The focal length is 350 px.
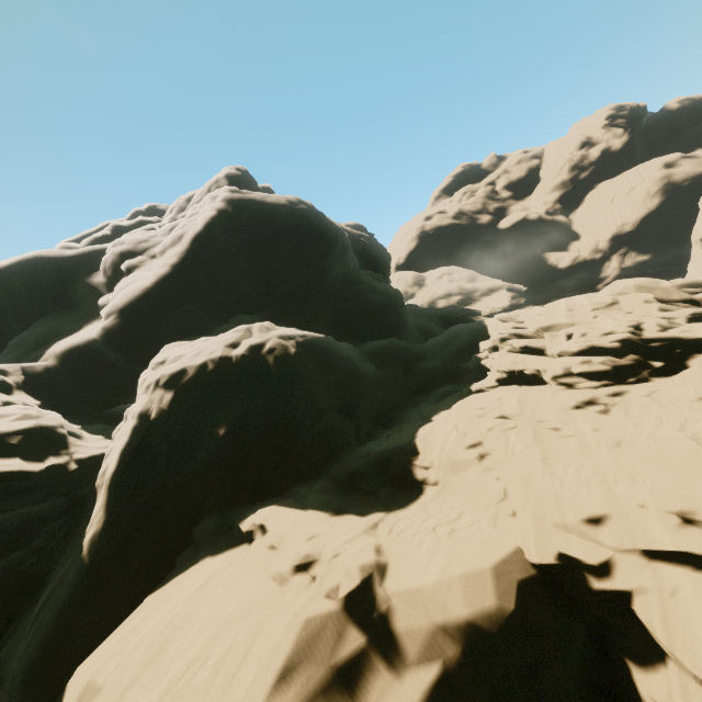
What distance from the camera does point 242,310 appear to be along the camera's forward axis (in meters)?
26.9

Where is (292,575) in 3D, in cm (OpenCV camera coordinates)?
(-140, 534, 836)

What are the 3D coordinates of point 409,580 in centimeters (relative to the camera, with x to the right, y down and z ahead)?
(128, 501, 765)

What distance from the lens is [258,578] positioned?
8875 millimetres

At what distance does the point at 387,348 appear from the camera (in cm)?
2345

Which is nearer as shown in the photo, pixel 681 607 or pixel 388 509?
pixel 681 607

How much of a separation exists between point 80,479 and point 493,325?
2066cm

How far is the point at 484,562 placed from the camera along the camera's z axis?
298 inches

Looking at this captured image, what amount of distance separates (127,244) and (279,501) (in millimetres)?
29123

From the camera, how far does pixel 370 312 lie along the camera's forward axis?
28.1m

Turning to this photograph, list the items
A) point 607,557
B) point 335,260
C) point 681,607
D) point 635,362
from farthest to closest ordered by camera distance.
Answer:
point 335,260, point 635,362, point 607,557, point 681,607

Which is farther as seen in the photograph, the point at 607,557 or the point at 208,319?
the point at 208,319

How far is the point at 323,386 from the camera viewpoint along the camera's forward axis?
16562mm

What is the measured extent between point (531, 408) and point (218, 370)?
12.2m

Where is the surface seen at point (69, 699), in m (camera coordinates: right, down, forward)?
(-6.17, 7.64, 7.70)

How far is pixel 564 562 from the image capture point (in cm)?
706

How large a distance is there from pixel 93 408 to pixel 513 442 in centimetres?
2246

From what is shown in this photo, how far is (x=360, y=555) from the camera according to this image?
8.29 metres

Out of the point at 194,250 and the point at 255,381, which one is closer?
the point at 255,381

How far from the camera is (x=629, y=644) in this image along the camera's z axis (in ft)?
21.5

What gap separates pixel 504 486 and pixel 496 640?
12.4 ft

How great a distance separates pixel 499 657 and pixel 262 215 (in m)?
31.6

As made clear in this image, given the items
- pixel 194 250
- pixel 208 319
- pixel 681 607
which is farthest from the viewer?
pixel 194 250
